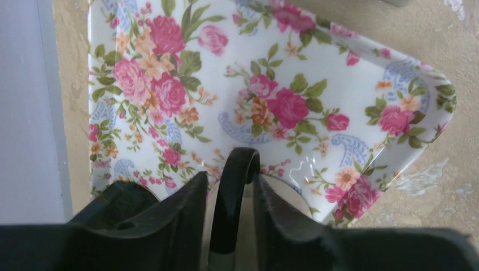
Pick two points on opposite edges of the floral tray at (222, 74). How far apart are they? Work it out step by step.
Actual size ≈ 22.8 cm
Edge pixels: (89, 86), (443, 129)
Size in the image = sqrt((443 - 89)^2 + (129 - 86)^2) = 357 px
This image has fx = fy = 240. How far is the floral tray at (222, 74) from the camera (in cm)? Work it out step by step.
Depth = focal length * actual size / size in the image = 240 * 22.8 / 357 = 15.3 cm
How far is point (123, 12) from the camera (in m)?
0.160
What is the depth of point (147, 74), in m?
0.177
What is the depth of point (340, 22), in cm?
12.6
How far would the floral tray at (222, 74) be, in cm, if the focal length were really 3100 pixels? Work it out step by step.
Depth = focal length * actual size / size in the image = 3100 * 22.8 / 357 = 198.0 cm
